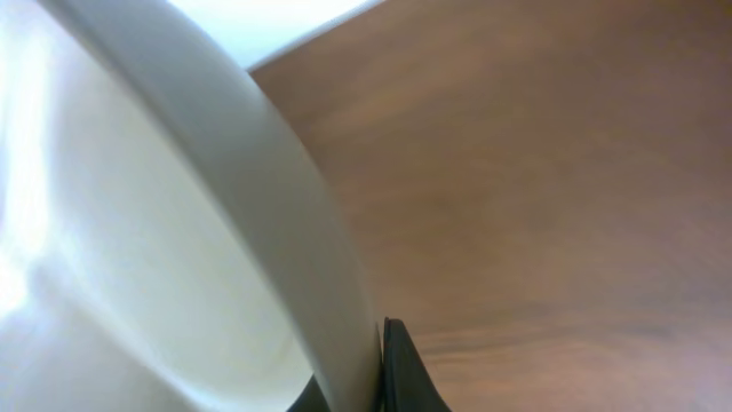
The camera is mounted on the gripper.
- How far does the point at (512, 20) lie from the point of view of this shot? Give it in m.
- The point at (512, 20) sits about 0.369 m away.
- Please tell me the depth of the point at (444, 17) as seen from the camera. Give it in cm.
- About 40.2 cm.
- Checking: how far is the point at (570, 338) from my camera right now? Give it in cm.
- The camera is 31.3 cm from the point at (570, 338).
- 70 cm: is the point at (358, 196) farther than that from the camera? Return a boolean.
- False
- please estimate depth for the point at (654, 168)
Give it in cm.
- Estimated at 30.4 cm.
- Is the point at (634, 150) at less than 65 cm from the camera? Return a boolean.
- True
